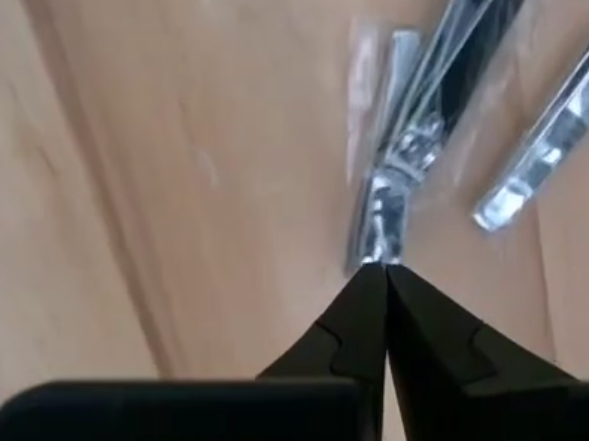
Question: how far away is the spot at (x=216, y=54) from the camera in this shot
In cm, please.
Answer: 14.0 centimetres.

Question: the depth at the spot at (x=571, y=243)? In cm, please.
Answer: 16.3 centimetres.

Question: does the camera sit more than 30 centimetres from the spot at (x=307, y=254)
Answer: No.

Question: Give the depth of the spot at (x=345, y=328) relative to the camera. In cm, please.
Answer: 7.3 centimetres.

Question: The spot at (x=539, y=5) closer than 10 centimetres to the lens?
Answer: No.

